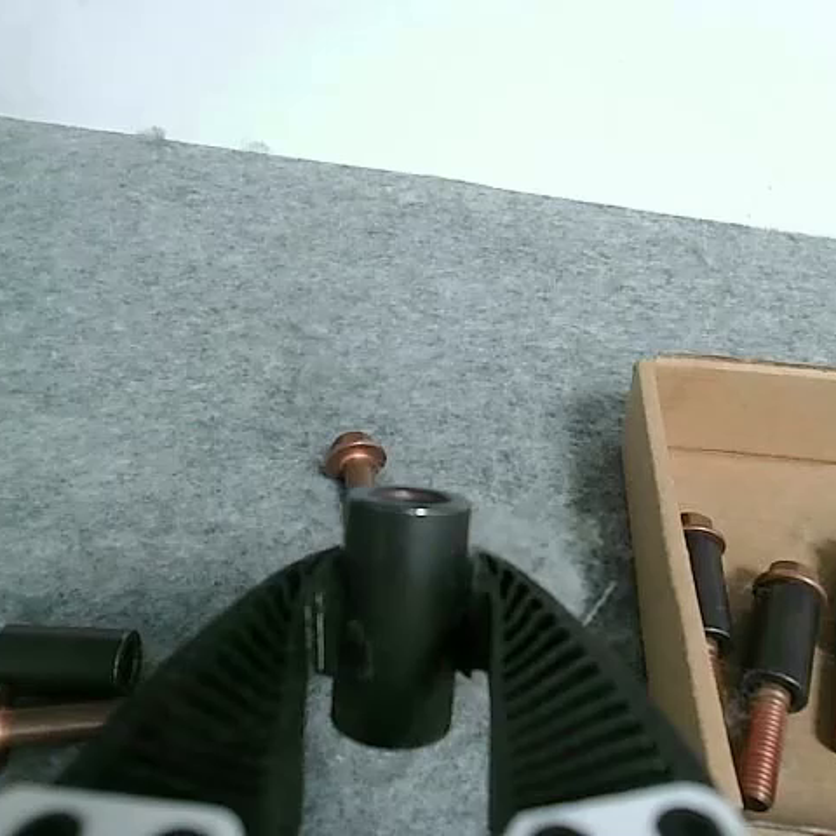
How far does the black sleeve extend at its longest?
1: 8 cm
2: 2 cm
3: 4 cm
3
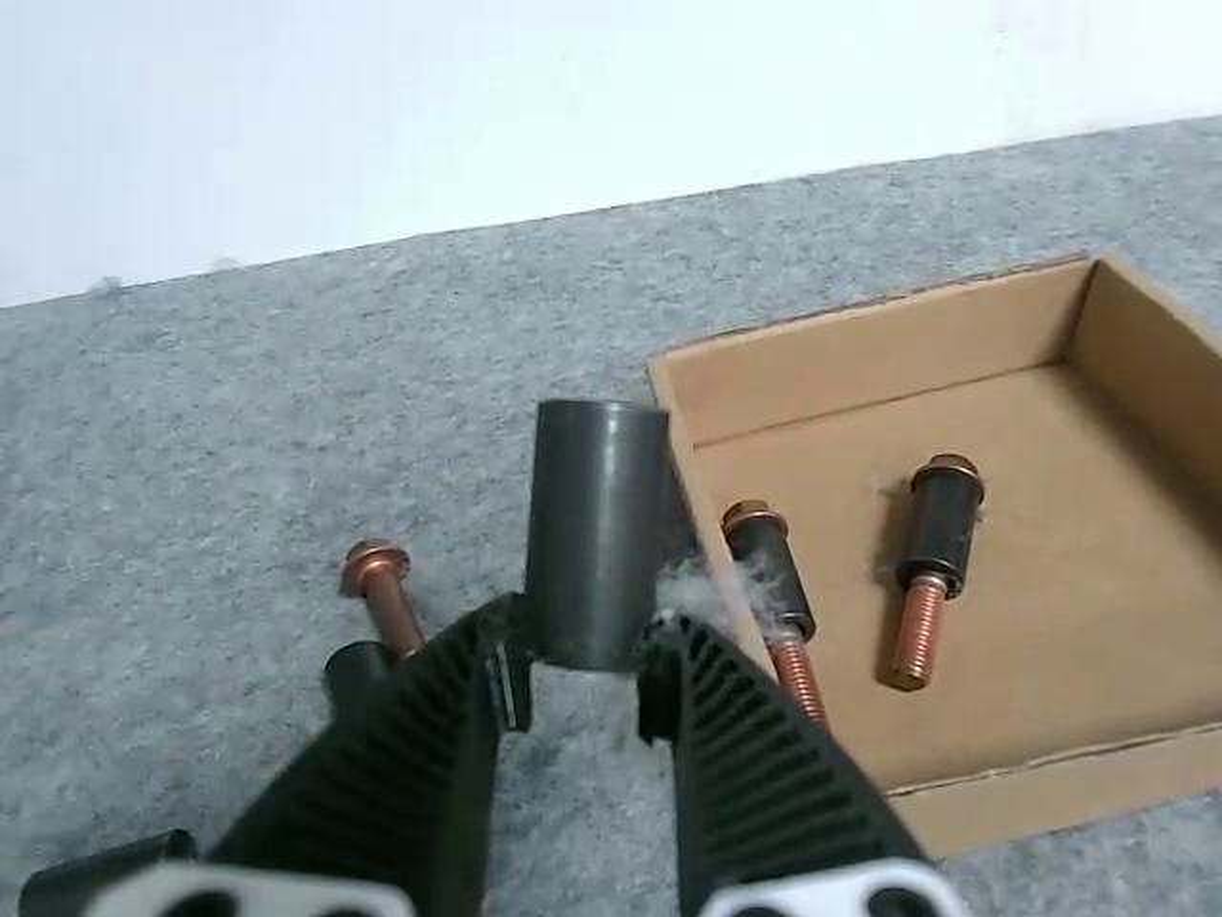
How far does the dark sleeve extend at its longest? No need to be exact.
4 cm
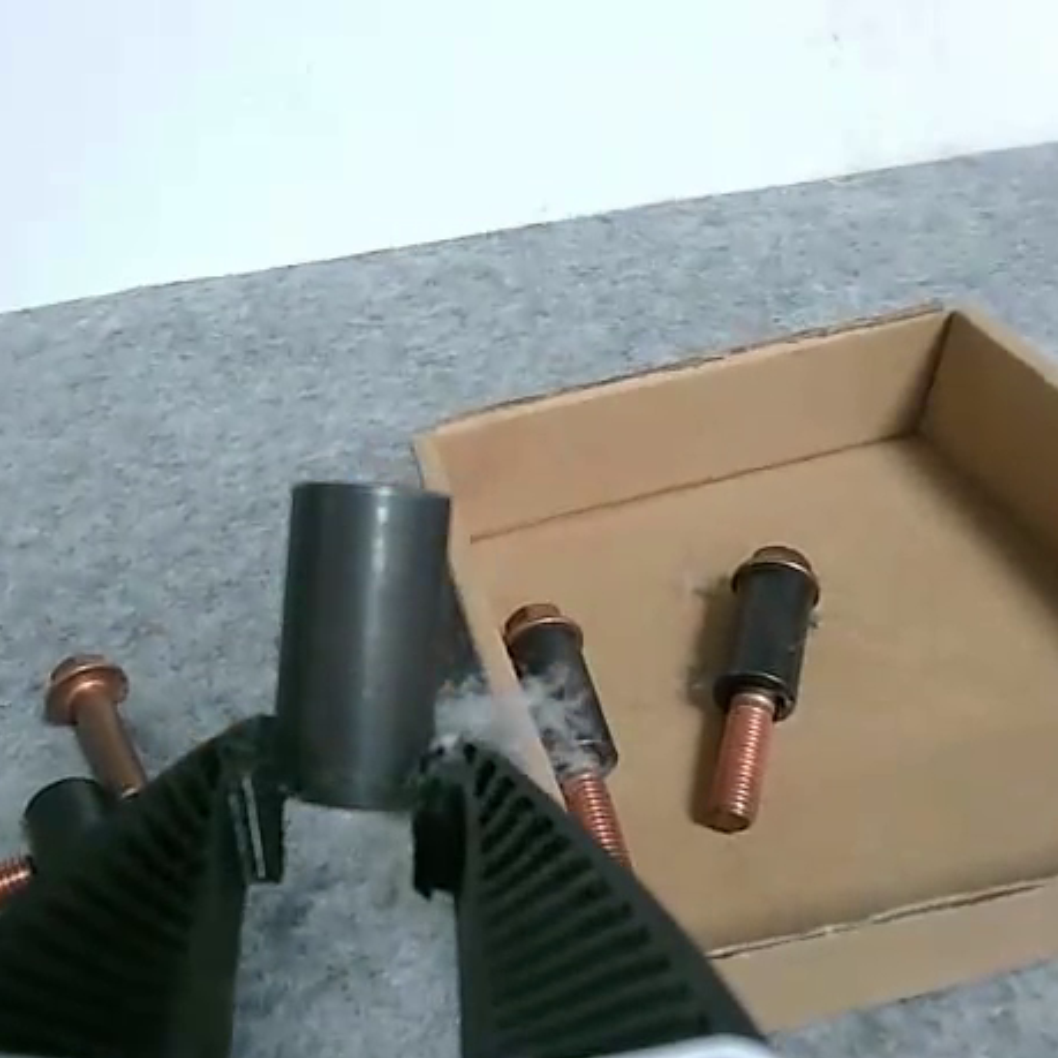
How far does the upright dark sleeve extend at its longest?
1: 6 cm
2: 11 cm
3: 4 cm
3
